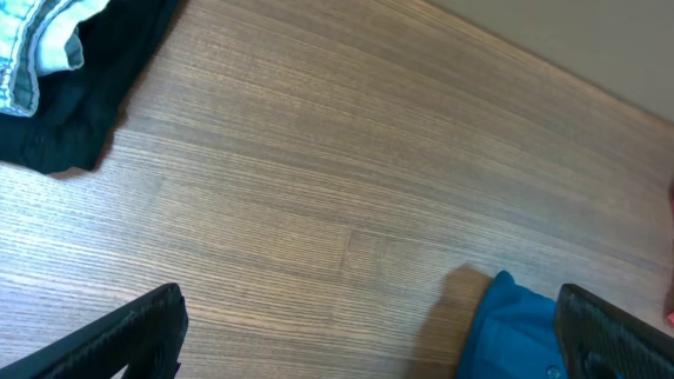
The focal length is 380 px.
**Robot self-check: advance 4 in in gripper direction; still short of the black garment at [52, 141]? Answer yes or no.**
yes

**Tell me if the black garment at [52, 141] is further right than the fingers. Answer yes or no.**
no

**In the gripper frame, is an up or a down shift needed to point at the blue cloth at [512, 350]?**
down

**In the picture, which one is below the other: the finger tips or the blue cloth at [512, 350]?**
the blue cloth at [512, 350]

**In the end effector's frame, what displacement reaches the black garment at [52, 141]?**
22.4 cm to the left, then 2.7 cm down, then 17.3 cm forward

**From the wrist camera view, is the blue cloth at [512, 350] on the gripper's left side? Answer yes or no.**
no

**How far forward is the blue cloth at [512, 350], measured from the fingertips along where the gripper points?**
16.6 cm

